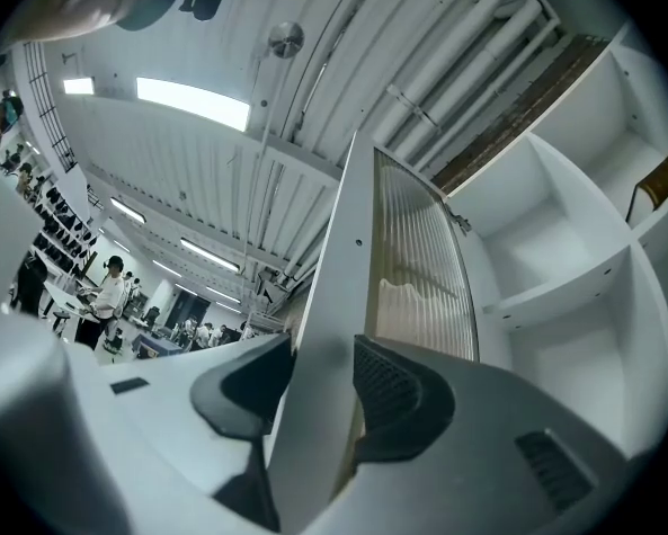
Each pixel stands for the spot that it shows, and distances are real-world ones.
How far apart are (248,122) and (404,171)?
113.0 centimetres

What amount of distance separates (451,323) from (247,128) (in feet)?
4.459

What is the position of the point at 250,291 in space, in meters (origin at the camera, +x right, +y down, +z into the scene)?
(-1.887, 0.559, 3.618)

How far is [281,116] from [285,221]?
1.250m

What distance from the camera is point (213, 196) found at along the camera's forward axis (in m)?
1.883

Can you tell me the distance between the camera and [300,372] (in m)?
0.101

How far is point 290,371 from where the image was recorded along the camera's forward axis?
0.100 meters

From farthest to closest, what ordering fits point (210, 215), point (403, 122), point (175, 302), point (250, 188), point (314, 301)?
point (175, 302) > point (210, 215) > point (250, 188) > point (403, 122) > point (314, 301)

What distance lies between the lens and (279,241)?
2.505 meters

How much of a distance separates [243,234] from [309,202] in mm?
1422

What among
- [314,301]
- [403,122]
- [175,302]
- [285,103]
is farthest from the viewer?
[175,302]

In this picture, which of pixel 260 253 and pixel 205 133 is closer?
pixel 205 133

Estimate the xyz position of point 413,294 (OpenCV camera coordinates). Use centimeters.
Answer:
(8.0, 2.8, 16.4)

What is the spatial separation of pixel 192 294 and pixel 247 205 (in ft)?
12.432

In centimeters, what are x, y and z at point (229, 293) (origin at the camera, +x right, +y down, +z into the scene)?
(-248.3, 65.1, 364.5)

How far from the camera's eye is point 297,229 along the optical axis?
218.9 cm

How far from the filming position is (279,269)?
112.90 inches

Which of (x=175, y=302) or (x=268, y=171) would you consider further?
(x=175, y=302)

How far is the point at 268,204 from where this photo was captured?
1.890 meters

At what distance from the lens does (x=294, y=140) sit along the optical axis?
119.4 cm

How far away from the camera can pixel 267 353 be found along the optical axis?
0.245 ft

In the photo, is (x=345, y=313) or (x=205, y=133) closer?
(x=345, y=313)

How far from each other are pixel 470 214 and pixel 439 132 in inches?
26.01
